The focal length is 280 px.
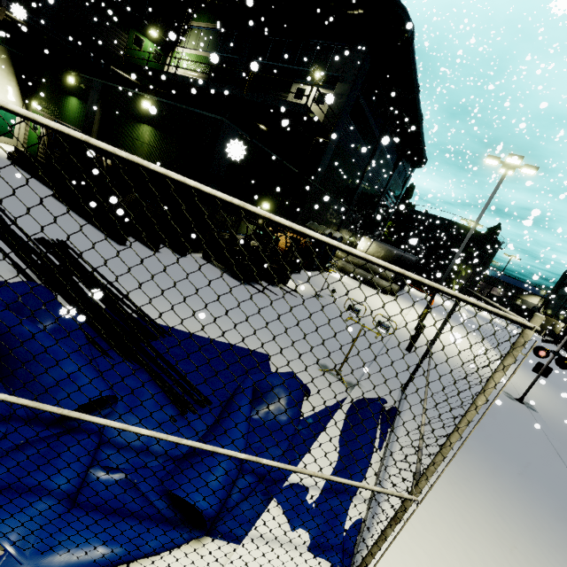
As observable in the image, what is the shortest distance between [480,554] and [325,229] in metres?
15.7

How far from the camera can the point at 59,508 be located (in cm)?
238

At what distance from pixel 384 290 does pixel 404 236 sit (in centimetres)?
3883

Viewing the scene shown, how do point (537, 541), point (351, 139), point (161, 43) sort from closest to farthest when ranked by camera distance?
point (537, 541) < point (351, 139) < point (161, 43)

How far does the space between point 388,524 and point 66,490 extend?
9.23 ft

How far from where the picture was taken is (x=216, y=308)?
773 cm

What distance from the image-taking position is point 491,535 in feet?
13.3

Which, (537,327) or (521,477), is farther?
(521,477)

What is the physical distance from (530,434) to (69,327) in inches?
451

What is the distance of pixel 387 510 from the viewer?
148 inches

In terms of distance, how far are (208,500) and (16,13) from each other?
228 inches

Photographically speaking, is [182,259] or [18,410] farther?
[182,259]

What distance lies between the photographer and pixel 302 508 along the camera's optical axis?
10.7ft

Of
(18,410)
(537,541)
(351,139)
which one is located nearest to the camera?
(18,410)

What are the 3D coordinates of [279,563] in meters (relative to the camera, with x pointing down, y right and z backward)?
(2.67, -0.04, -2.70)

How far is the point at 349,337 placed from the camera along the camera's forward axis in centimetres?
991

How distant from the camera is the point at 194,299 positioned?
7.75 meters

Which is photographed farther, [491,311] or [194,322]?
[194,322]

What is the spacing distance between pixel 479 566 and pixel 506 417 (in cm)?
645

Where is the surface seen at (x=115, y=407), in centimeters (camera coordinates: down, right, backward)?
(156, -211, -357)

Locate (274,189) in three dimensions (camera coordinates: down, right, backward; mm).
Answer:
(-4870, -480, -14633)

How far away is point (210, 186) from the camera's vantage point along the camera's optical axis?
35.8 ft

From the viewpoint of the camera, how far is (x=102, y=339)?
477cm
